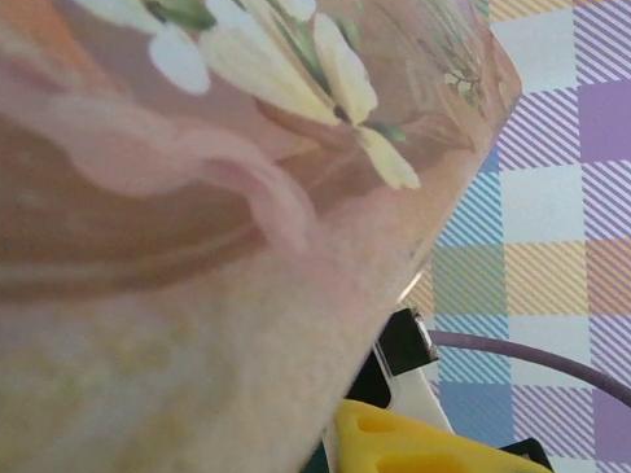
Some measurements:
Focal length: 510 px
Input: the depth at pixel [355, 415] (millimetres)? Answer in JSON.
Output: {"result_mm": 82}
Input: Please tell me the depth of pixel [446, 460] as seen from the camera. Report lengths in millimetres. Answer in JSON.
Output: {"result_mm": 70}
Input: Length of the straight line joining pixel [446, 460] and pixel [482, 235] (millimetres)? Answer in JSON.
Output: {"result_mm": 593}
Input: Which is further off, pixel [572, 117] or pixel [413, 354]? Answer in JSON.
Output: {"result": "pixel [572, 117]"}
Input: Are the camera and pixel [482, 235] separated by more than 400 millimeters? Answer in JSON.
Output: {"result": true}
